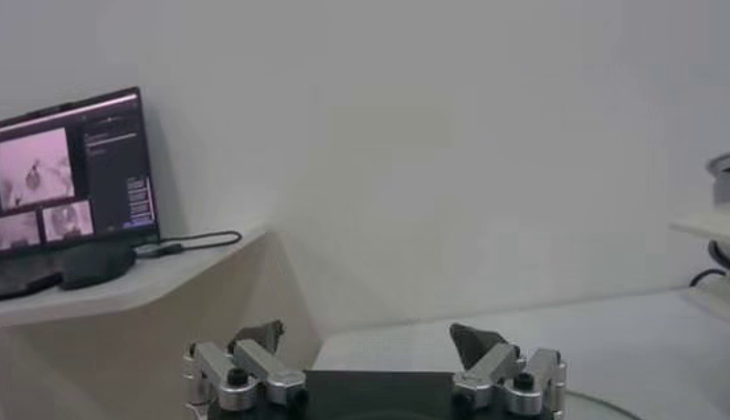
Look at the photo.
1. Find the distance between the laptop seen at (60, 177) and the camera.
706 millimeters.
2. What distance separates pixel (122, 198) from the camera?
686 millimeters.
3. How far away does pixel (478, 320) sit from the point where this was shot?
667 millimeters.
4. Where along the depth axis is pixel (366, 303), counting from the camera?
708 millimeters.
